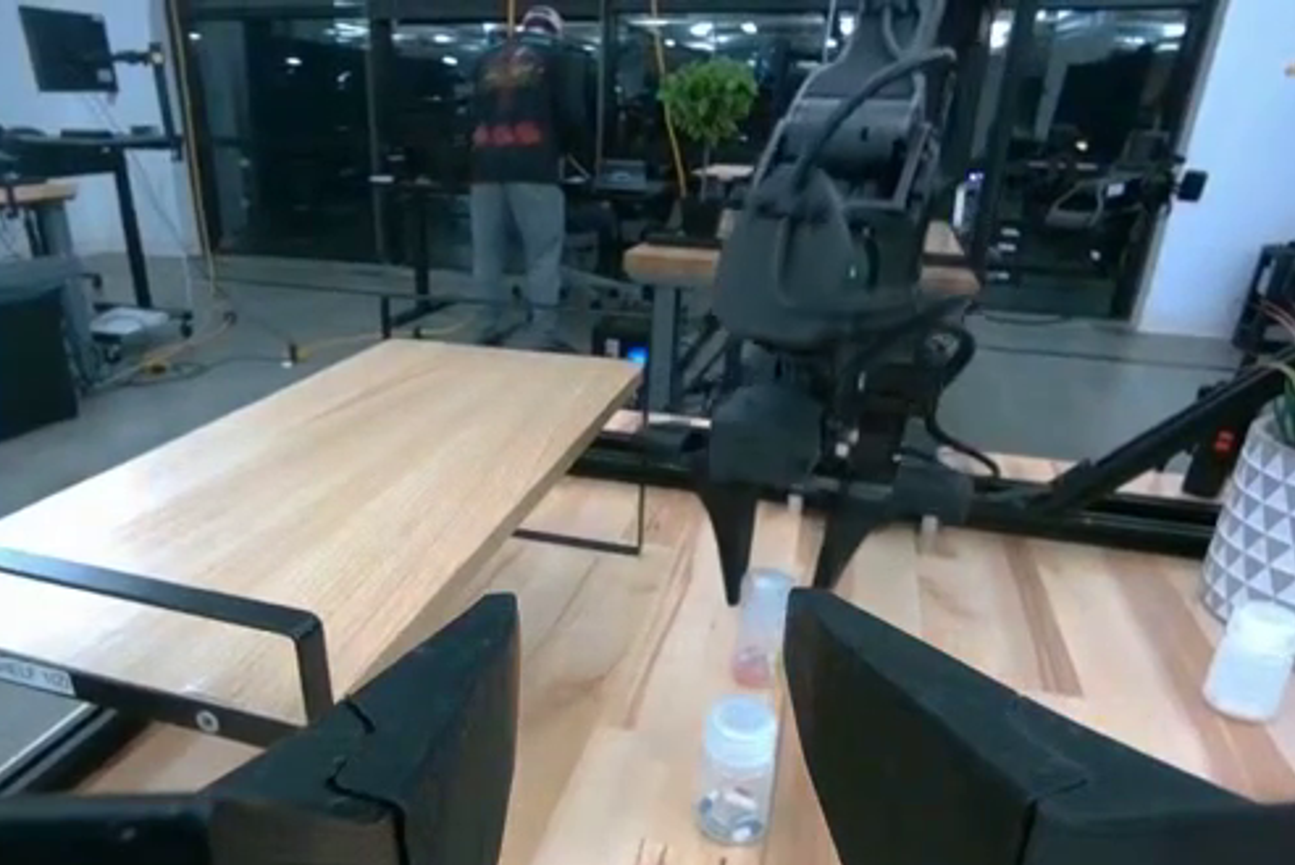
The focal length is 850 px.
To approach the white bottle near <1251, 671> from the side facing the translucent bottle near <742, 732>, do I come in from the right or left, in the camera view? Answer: left
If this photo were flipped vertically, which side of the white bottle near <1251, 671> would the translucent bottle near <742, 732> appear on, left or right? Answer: left
